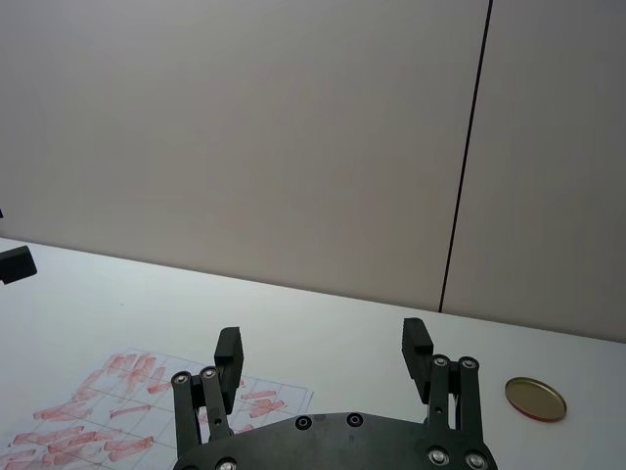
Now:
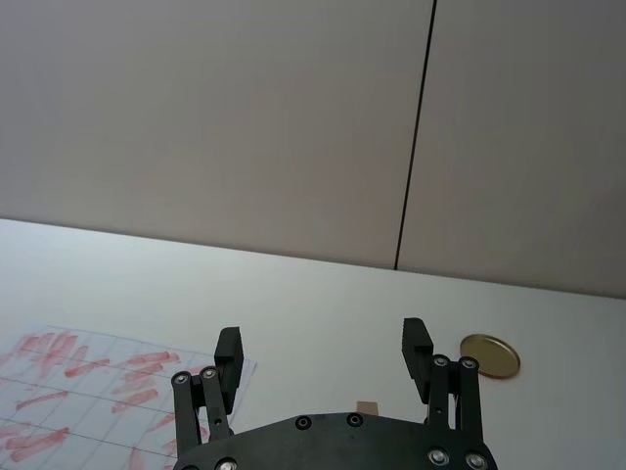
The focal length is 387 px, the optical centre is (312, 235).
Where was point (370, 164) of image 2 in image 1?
[418, 213]
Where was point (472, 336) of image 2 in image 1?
[517, 379]
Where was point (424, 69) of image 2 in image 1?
[470, 132]
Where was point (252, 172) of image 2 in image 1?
[311, 218]
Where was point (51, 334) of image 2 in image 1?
[134, 355]
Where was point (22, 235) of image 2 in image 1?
[106, 267]
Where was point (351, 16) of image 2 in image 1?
[405, 88]
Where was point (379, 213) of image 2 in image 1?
[425, 259]
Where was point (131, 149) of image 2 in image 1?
[205, 195]
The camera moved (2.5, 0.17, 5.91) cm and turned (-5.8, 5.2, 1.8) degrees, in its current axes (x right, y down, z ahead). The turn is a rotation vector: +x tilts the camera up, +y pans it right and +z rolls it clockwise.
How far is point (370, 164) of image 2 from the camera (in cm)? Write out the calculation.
In image 1: (418, 213)
Lens distortion: small
Corrected for the turn = (418, 213) rotated by (5.8, -5.2, -1.8) degrees = (381, 171)
Shift in x = 381 - 370 = 11 px
Pixels from centre = 381 - 312 = 69 px
Depth = (focal length * move right - pixels from centre * move ahead) / shift = (387 * 2.5 - 69 * 5.91) / 11 = (967.5 - 407.79) / 11 = 559.71 / 11 = 50.9 cm
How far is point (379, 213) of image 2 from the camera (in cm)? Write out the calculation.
In image 1: (425, 259)
Lens distortion: small
Corrected for the turn = (425, 259) rotated by (5.8, -5.2, -1.8) degrees = (388, 217)
Shift in x = 388 - 379 = 9 px, too small to triangulate
Estimated depth ≈ 54.2 cm
